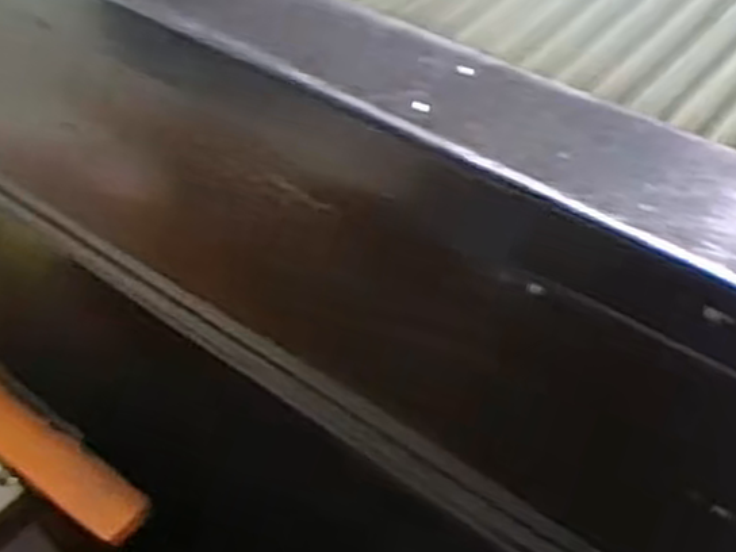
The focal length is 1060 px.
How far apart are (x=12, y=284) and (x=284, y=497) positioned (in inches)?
11.06

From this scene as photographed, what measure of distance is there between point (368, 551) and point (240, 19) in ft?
1.901

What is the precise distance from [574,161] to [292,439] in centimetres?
52.5

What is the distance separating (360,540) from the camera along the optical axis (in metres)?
0.898

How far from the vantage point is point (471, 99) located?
0.390 m

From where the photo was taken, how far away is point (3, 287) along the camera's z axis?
2.433ft

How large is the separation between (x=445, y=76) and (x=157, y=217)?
184 mm

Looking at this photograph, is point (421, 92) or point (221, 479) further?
point (221, 479)

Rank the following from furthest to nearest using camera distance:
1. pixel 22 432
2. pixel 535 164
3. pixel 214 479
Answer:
pixel 214 479 > pixel 22 432 > pixel 535 164

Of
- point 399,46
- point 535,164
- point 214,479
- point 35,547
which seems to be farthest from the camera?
point 214,479

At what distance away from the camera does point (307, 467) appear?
86.2cm

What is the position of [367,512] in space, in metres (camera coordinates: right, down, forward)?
(-0.001, 0.197, 0.893)

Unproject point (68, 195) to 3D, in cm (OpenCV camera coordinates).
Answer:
(-15.4, -4.1, 54.0)

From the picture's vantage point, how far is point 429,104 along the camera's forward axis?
1.273 feet

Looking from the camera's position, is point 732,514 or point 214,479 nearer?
point 732,514

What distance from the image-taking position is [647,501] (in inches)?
16.31

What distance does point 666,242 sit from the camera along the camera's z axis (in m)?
0.338

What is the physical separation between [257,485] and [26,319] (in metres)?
0.228

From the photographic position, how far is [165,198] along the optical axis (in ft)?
1.650

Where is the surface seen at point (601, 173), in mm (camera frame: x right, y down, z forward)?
(79, -35, 363)

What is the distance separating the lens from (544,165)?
0.366 m
